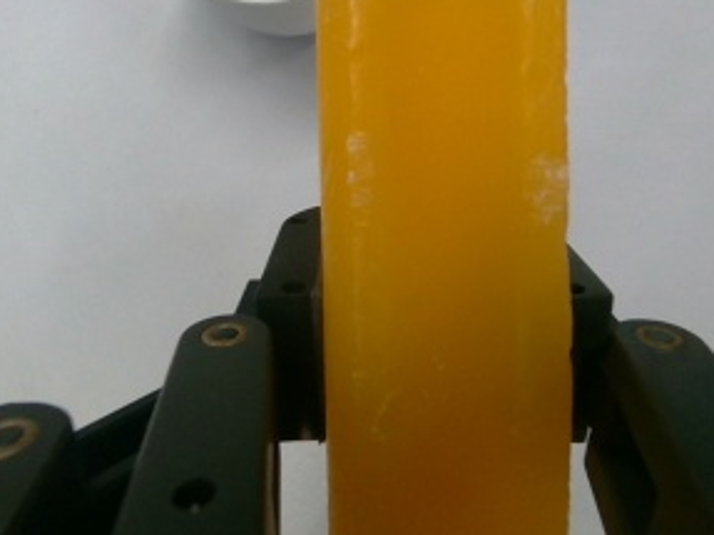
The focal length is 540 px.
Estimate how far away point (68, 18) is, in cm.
22.9
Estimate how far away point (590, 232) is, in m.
0.213
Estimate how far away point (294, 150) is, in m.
0.220
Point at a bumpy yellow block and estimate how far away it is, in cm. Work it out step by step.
Position in the image: (439, 36)
Opposite edges: (324, 267), (565, 264)
Span in pixels = sqrt((565 - 324)**2 + (267 - 264)**2) = 241 px
Real span ~ 3.3 cm
Depth = focal length * real span / span in pixels = 540 * 3.3 / 241 = 7.4 cm
